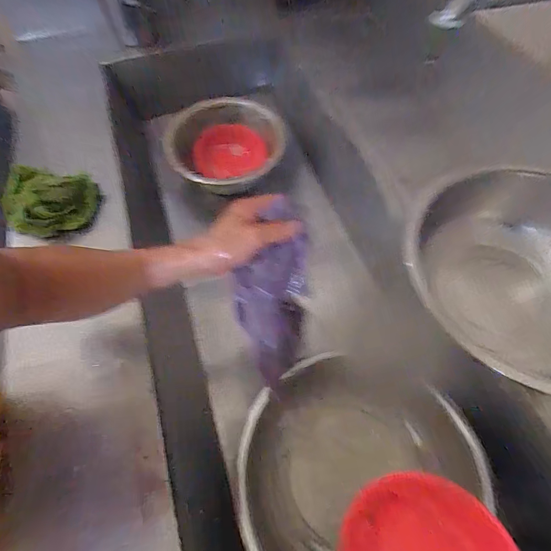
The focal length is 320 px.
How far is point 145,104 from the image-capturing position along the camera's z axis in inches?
36.60

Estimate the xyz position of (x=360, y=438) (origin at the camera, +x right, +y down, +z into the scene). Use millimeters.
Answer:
(147, 282, 555)

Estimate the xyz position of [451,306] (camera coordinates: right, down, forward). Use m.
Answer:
(0.297, 0.053, 0.542)

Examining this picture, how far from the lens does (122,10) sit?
75.3 centimetres

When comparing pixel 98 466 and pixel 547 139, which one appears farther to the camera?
pixel 547 139

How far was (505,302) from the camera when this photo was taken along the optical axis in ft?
1.62

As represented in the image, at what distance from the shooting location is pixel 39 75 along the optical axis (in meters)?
0.94

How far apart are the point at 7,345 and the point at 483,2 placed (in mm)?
744

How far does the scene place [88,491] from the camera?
1.312 feet

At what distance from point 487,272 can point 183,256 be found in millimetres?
470

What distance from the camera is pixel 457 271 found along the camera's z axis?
54.6 centimetres

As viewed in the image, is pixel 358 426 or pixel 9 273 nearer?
pixel 9 273

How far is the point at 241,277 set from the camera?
0.40m

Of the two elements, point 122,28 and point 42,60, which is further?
point 42,60

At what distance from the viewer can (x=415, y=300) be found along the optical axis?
581mm

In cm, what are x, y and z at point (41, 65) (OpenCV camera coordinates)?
(-67.9, -61.0, 93.1)

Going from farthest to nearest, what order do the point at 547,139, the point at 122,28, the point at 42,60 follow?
the point at 42,60, the point at 122,28, the point at 547,139

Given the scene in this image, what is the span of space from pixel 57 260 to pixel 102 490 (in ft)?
0.95

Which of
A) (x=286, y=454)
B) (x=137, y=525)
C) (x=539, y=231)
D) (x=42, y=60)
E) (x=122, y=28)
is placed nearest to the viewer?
(x=137, y=525)

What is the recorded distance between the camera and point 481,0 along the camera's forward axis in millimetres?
360

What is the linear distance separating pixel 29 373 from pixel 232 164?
64.6 cm

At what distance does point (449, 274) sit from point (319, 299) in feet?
0.78

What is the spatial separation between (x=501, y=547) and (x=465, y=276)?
0.36 m
